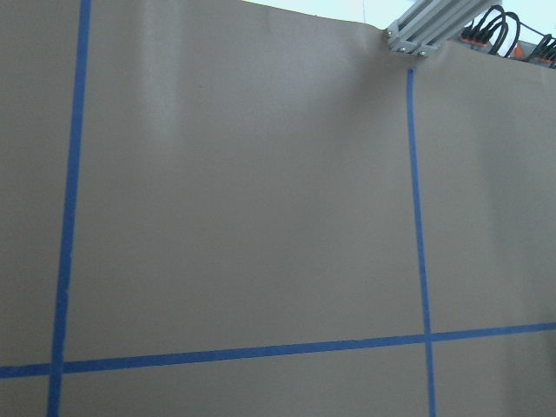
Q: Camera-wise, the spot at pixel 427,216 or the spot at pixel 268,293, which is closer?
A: spot at pixel 268,293
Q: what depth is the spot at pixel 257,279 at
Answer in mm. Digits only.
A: 431
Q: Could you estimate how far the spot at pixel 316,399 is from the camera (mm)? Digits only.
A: 431
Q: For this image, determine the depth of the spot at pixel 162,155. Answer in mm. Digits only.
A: 418
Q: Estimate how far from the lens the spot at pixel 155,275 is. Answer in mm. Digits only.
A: 397
